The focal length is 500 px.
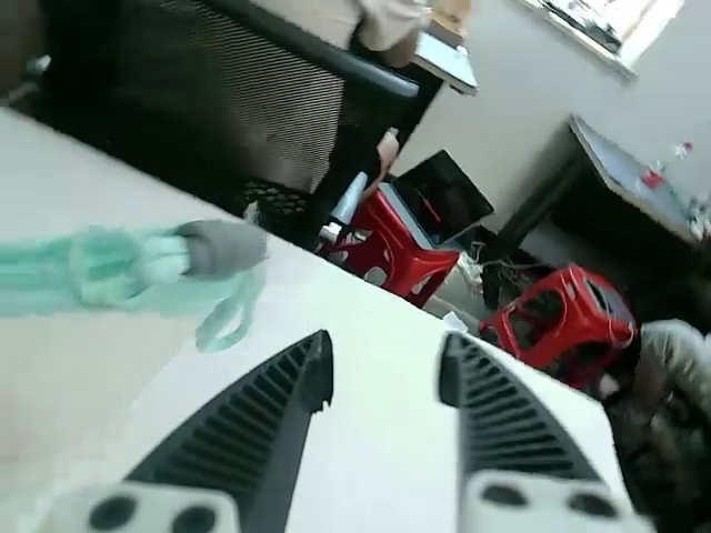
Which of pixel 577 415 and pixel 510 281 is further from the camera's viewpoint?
pixel 510 281

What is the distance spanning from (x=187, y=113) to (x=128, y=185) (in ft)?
0.703

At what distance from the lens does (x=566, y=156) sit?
2141 millimetres

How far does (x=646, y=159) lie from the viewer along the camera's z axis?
2064 millimetres

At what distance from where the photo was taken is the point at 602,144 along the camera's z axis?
1845 mm

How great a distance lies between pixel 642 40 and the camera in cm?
183.3

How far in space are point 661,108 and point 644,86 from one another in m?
0.116

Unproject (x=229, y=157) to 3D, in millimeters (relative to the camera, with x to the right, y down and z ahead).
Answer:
(-182, -145, 662)

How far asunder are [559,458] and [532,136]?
7.265 ft

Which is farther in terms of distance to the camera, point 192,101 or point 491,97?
point 491,97

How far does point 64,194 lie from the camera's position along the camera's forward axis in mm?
408

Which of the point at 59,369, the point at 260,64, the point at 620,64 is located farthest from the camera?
the point at 620,64

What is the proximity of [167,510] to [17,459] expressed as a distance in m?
0.268

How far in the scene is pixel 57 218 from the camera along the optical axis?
1.280 ft

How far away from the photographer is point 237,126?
0.629 m

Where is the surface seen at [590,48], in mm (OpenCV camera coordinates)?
(828, -813, 1868)

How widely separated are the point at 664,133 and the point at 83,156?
84.81 inches

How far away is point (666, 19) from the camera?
1.774 m

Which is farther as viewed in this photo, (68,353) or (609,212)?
(609,212)

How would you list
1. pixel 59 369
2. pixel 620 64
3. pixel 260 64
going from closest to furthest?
pixel 59 369 < pixel 260 64 < pixel 620 64

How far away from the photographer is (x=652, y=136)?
2013 mm

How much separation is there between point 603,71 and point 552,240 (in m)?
0.680

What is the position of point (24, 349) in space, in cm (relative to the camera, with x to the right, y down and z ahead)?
(-21.5, 5.2, 31.5)
